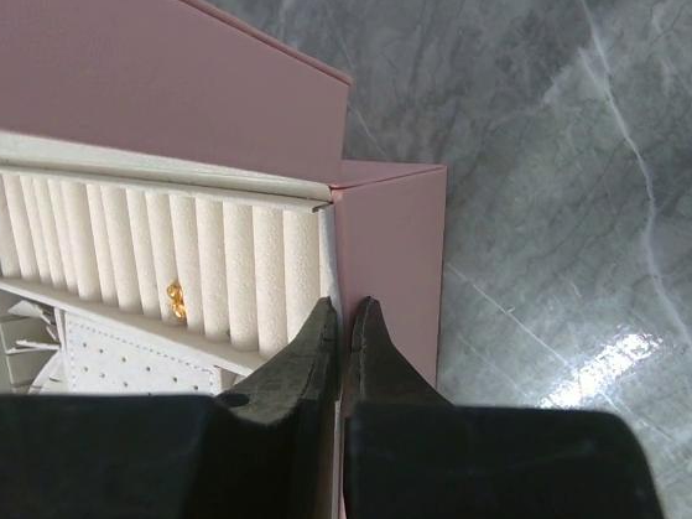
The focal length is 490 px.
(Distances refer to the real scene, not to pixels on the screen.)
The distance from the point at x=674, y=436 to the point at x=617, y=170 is 9.8 cm.
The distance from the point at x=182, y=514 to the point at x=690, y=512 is 21.2 cm.
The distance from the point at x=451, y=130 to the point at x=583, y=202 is 5.6 cm.
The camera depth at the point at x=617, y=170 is 16.0 cm.
